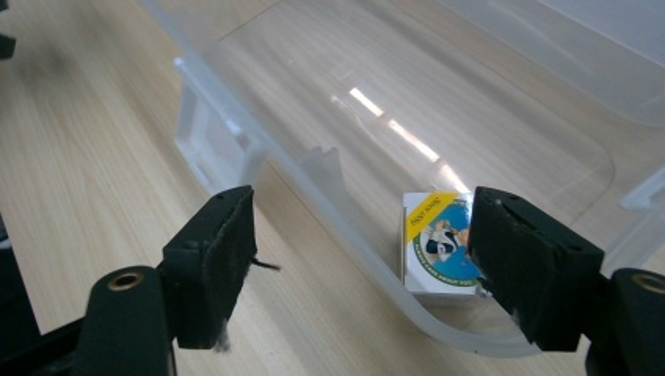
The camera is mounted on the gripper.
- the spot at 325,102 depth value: 268mm
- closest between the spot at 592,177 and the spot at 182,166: The spot at 592,177
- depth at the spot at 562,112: 240mm
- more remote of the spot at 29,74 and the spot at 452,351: The spot at 29,74
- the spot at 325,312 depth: 205mm
